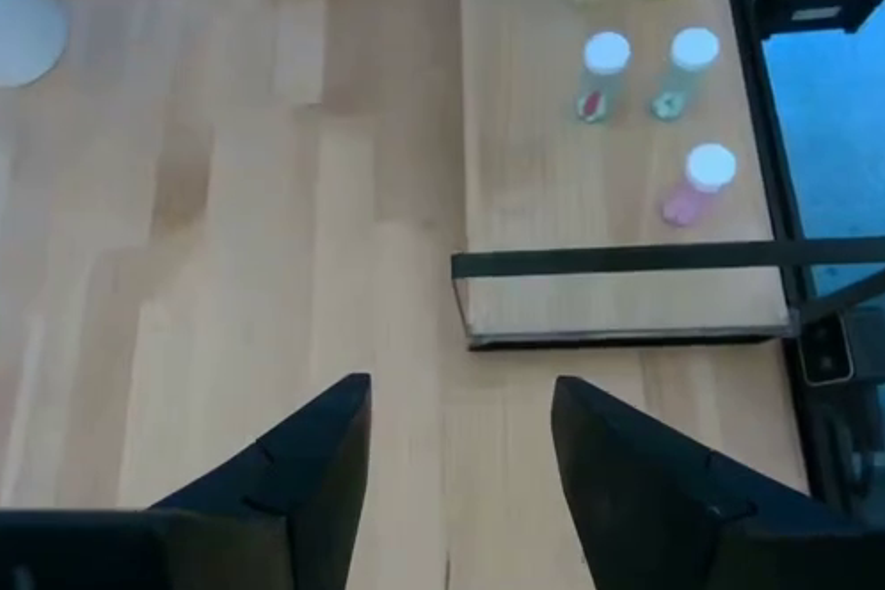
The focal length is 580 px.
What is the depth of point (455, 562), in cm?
37.6
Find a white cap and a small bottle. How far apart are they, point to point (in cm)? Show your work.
White cap: at (606, 48), depth ≈ 34.8 cm
Small bottle: at (697, 43), depth ≈ 34.2 cm
Gap in the image plane ≈ 5.2 cm
Depth gap = 34.8 - 34.2 = 0.6 cm
Distance = sqrt(gap in the image plane^2 + depth gap^2) = sqrt(5.2^2 + 0.6^2) = 5.2 cm
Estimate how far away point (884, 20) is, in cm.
126.9
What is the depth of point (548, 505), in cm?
38.0
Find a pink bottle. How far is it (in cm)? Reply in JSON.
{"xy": [713, 166], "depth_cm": 31.9}
